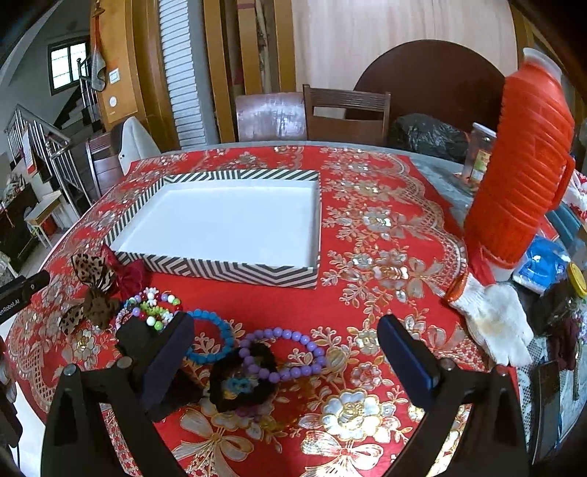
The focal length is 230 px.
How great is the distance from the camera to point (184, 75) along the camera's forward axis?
0.827m

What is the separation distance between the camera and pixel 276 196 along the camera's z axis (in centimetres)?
38.3

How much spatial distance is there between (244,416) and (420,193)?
471mm

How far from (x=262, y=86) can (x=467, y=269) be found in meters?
1.130

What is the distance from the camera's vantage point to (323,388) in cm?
16.7

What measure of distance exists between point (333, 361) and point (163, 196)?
438 millimetres

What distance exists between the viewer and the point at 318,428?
0.141 m

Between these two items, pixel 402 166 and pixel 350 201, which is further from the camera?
pixel 402 166

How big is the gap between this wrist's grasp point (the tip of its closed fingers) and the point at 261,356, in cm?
7.6

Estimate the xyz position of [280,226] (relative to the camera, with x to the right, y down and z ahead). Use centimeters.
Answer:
(-0.5, -3.5, 32.3)

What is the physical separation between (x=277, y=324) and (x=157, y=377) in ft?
0.524

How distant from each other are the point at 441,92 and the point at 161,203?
128.3 cm

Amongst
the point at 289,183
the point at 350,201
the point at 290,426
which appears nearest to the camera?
the point at 290,426

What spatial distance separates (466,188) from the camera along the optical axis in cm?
40.3

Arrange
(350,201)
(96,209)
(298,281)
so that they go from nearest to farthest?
(298,281), (350,201), (96,209)

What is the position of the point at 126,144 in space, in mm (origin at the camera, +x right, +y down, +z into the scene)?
(-770, -524, 805)

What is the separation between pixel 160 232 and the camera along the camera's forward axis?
0.334m

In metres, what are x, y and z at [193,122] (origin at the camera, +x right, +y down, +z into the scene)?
(-0.506, -0.722, 1.033)

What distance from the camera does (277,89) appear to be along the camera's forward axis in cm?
95.5

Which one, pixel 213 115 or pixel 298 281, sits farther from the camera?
pixel 213 115

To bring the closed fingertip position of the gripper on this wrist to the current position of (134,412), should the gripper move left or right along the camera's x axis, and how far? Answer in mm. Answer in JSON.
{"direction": "left", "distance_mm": 43}

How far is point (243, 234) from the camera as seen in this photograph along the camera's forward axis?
1.034ft

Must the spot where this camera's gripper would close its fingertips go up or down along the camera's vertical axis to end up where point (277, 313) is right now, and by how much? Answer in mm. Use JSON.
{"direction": "down", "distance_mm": 28}

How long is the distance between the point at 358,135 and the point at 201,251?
2.902 feet

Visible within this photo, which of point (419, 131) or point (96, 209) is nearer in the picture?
point (96, 209)

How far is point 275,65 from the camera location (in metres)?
0.856

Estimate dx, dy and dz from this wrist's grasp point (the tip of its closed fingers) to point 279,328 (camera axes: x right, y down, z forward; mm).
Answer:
(-5, 37, 76)
